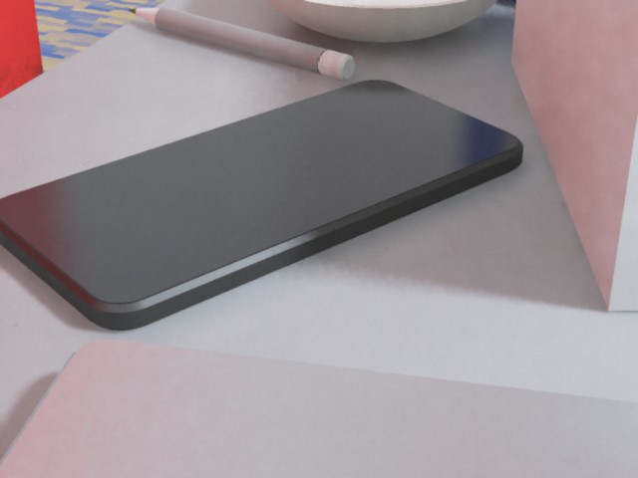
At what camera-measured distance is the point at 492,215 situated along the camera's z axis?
351mm

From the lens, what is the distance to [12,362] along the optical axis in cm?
28.6

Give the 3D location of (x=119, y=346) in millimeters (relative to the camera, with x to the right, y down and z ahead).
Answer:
(-47, 25, 271)

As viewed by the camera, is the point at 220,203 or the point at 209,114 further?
the point at 209,114

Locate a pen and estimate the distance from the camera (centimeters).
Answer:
(250, 42), 46.0 centimeters

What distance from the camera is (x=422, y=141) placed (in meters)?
0.377

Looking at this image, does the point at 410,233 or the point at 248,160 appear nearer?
the point at 410,233

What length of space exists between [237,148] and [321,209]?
0.160 ft

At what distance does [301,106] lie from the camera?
40.2 centimetres

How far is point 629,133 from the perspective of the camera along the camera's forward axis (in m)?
0.284

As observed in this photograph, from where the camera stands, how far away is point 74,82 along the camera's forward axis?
44.3 centimetres

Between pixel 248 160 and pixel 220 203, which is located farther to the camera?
pixel 248 160

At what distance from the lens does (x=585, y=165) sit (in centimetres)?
33.0

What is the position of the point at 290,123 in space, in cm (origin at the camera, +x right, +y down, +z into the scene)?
(-1.0, -3.9, 38.9)

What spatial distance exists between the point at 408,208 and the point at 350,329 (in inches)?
2.43

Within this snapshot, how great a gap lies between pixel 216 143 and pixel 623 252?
0.462 feet

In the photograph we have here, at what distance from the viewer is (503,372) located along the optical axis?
0.926 feet

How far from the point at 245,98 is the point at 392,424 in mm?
209
